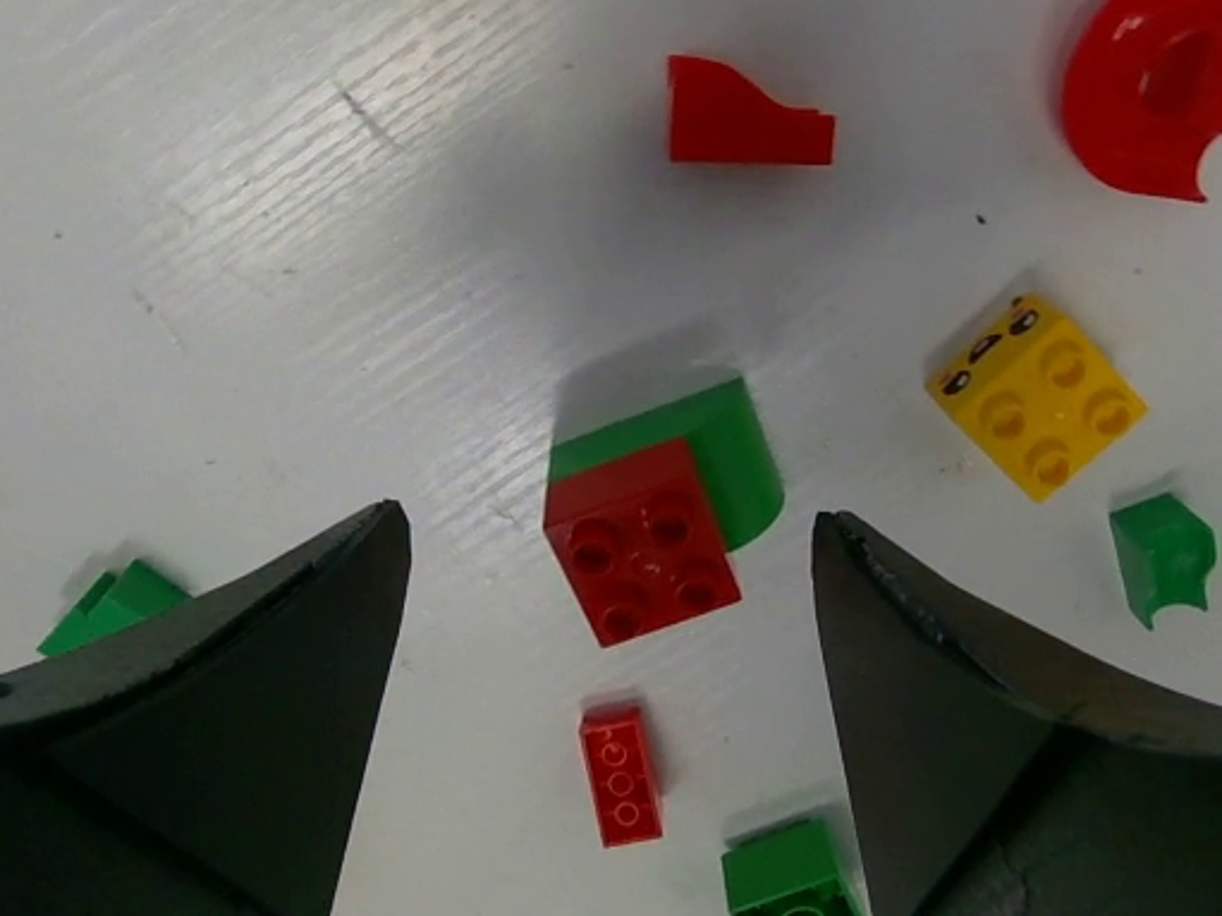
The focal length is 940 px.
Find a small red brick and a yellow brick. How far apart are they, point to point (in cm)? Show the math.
Small red brick: at (620, 773), depth ~ 24.1 cm
Yellow brick: at (1036, 391), depth ~ 19.8 cm
Difference in the image plane ~ 13.2 cm
Depth difference = 24.1 - 19.8 = 4.3 cm
Distance = sqrt(difference in the image plane**2 + depth difference**2) = sqrt(13.2**2 + 4.3**2) = 13.9 cm
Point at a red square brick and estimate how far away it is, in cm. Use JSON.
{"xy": [644, 541], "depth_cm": 18.7}
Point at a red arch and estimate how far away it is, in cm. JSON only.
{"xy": [1187, 60], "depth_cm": 17.7}
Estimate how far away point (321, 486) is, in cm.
22.0
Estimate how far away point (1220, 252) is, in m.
0.21
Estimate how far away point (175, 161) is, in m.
0.19
